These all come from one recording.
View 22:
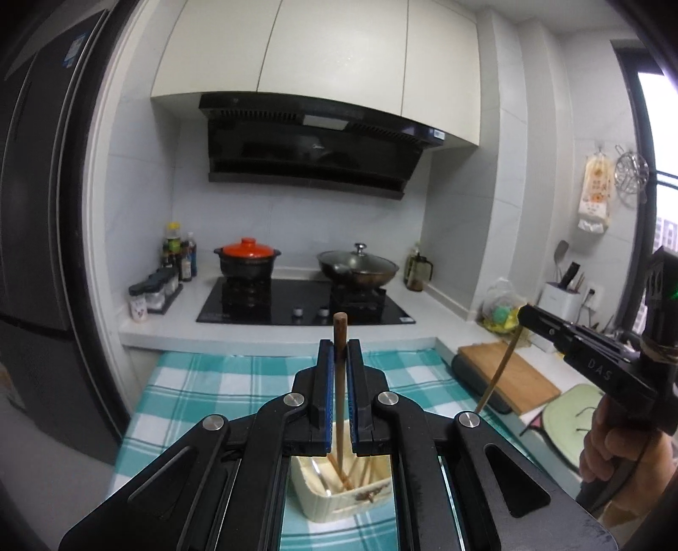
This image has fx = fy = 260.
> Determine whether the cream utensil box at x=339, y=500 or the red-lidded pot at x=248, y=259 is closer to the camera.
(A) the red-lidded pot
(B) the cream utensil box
B
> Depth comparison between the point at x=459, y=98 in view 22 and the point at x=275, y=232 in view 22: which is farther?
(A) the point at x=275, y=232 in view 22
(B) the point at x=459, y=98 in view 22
A
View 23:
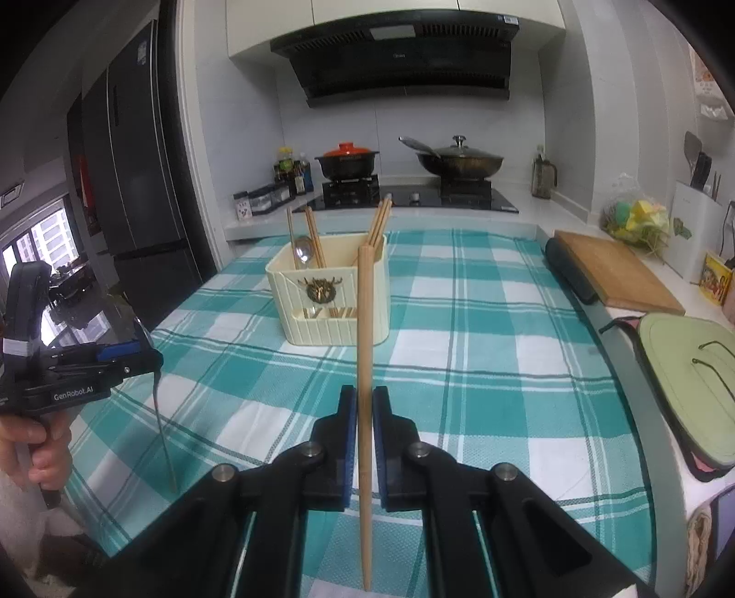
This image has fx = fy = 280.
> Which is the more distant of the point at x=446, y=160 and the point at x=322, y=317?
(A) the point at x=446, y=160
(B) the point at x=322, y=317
A
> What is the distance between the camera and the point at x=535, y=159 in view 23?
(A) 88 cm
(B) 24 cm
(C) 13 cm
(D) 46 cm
A
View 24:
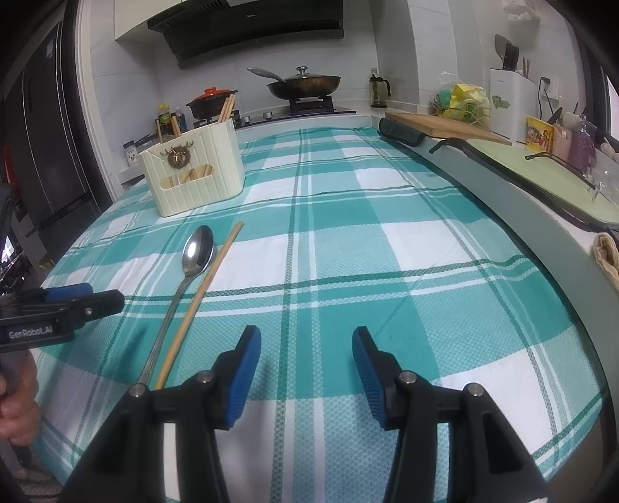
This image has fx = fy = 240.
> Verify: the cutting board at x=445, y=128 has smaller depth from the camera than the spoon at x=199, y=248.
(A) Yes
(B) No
B
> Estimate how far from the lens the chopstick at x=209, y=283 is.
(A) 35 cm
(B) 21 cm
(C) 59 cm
B
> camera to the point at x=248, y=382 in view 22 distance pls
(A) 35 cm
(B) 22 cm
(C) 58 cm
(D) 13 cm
C
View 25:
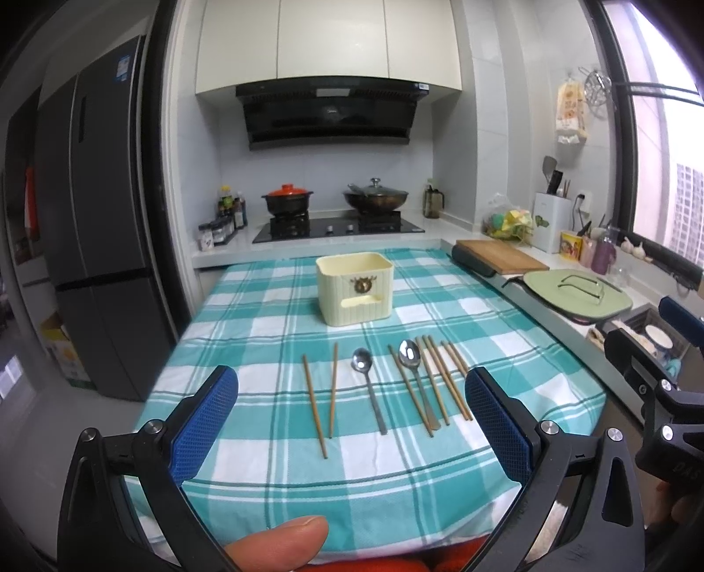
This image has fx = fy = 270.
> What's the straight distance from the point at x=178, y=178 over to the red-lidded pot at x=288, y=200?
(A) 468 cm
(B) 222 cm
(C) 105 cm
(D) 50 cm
D
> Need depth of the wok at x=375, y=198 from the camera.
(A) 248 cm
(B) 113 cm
B
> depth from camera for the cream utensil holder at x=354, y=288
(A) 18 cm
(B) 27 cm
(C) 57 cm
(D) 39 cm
C
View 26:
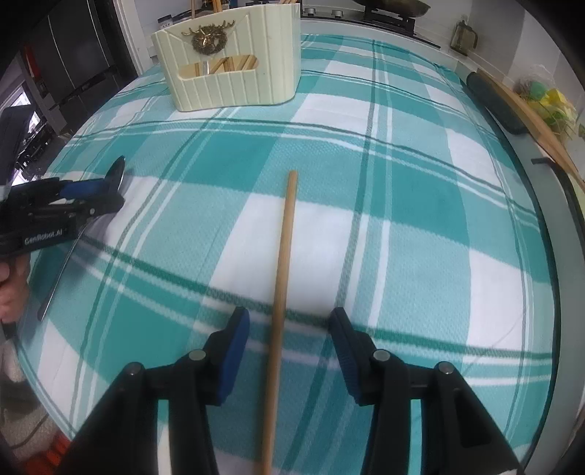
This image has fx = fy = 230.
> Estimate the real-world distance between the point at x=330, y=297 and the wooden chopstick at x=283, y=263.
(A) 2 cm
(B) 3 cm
B
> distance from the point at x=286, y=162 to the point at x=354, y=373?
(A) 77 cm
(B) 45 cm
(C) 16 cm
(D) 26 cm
C
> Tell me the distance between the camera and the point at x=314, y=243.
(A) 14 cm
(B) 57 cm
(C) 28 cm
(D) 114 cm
A
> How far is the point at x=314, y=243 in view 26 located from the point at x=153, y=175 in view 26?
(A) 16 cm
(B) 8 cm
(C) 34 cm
A
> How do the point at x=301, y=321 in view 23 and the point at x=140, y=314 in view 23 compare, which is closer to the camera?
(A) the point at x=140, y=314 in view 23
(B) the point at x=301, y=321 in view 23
B
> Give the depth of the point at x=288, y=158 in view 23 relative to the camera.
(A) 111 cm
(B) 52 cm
A
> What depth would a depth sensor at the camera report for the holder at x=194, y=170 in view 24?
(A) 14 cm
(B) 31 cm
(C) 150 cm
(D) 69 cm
B
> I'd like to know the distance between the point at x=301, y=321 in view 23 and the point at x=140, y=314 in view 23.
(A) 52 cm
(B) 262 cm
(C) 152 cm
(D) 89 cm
C
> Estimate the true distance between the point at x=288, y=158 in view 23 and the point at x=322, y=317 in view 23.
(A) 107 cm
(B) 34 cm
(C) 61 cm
A
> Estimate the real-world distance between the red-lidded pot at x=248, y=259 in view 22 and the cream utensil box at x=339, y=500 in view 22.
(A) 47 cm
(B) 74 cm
B
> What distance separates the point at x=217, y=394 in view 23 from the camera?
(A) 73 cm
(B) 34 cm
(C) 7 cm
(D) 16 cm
B
